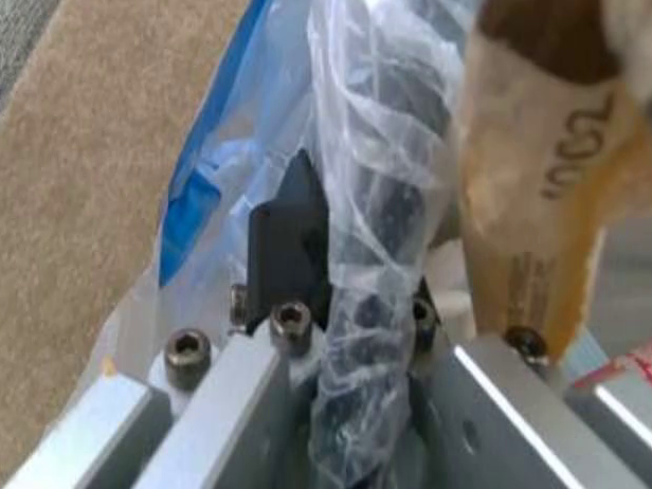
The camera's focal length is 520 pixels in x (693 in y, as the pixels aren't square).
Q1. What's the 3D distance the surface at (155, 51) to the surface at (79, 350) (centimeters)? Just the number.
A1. 22

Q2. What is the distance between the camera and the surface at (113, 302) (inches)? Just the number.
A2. 16

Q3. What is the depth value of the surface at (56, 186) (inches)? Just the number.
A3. 16

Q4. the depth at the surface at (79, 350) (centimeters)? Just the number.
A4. 38

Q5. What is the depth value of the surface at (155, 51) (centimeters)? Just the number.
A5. 47

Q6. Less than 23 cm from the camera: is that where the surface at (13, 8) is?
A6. No.

